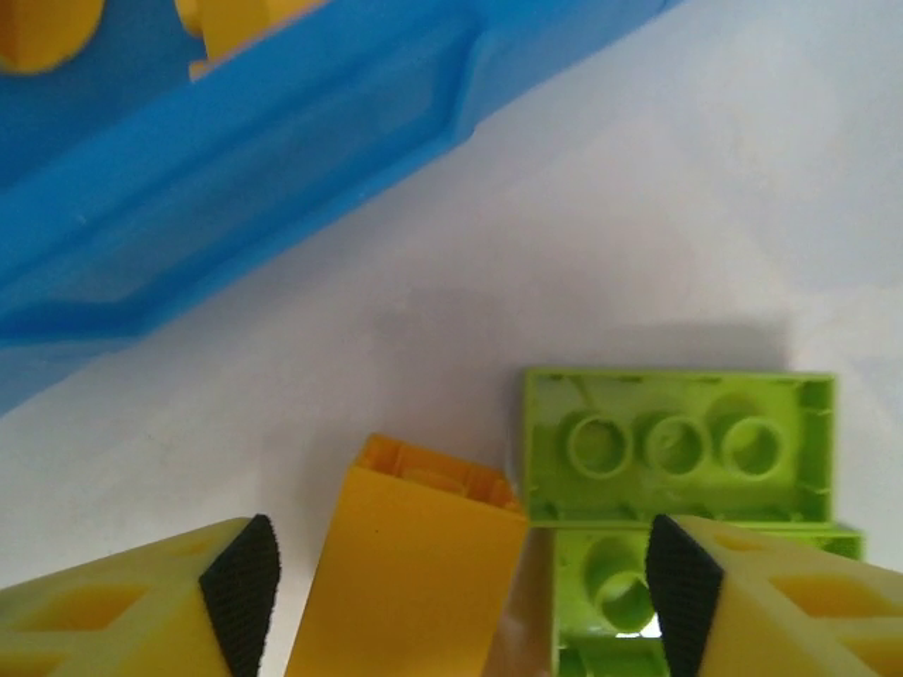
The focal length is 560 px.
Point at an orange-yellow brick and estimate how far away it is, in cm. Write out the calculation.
Pixel: (411, 578)
Opposite edges: (321, 551), (501, 605)
Size in pixels = √((501 − 321)² + (605 − 551)²) = 188 px
Actual size ≈ 3.1 cm
Distance = focal length × actual size ÷ size in pixels = 560 × 3.1 ÷ 188 = 9.2 cm
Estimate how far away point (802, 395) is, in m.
0.117
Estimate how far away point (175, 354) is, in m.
0.121
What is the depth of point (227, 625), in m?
0.075
